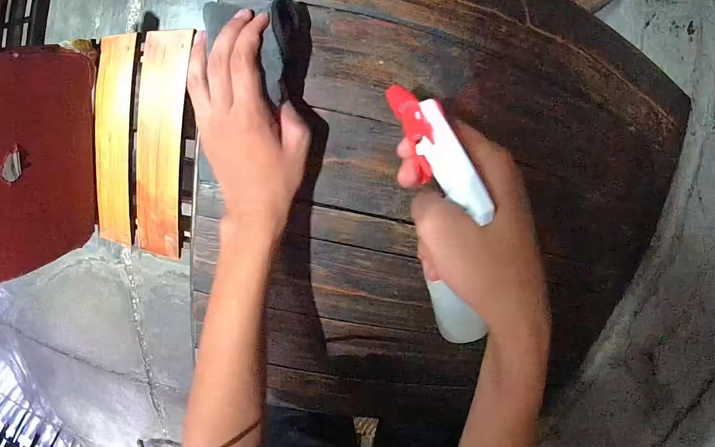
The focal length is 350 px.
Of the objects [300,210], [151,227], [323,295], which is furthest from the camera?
[151,227]

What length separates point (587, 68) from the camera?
0.278 m

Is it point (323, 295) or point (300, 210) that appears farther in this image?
point (323, 295)

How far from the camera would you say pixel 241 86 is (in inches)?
8.69

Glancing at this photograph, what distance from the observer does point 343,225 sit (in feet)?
1.095

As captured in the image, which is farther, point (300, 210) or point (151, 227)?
point (151, 227)

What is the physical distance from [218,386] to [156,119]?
49.2 centimetres

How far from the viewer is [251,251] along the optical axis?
10.34 inches

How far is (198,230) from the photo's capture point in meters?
0.324

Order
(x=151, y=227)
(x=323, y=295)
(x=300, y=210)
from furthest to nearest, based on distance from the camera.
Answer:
(x=151, y=227) > (x=323, y=295) > (x=300, y=210)

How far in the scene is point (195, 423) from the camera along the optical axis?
22.9 cm

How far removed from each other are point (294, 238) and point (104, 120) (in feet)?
1.662

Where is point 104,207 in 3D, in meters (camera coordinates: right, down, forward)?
(-0.520, -0.034, 0.580)

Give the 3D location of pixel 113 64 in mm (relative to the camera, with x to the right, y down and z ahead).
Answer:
(-442, -299, 475)

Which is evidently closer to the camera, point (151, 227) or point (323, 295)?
point (323, 295)

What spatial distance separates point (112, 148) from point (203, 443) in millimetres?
573

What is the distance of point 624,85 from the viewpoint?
0.940ft

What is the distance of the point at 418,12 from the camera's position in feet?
0.841

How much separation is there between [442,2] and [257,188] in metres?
0.225

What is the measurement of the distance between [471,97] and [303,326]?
0.982 feet

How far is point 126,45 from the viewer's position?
0.462m

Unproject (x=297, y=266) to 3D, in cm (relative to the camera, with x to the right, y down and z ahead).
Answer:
(-6.1, 4.4, 35.0)

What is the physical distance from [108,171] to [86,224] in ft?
0.395
